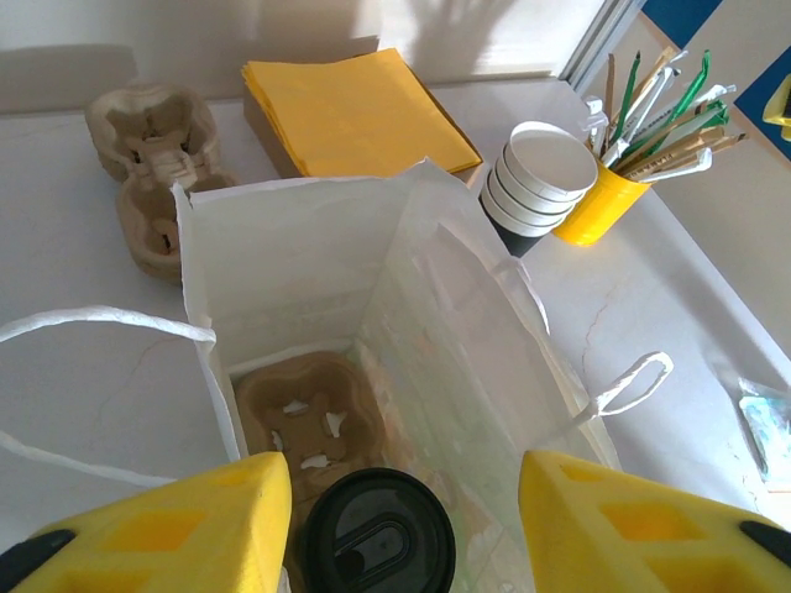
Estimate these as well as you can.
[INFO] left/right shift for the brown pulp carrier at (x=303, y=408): 8 cm left
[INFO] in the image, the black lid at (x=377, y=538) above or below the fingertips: below
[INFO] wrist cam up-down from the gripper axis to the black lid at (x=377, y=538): 17 cm down
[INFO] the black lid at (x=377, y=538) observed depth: 27 cm
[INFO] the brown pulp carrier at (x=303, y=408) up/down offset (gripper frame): 19 cm down
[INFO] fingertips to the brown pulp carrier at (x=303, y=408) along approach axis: 26 cm
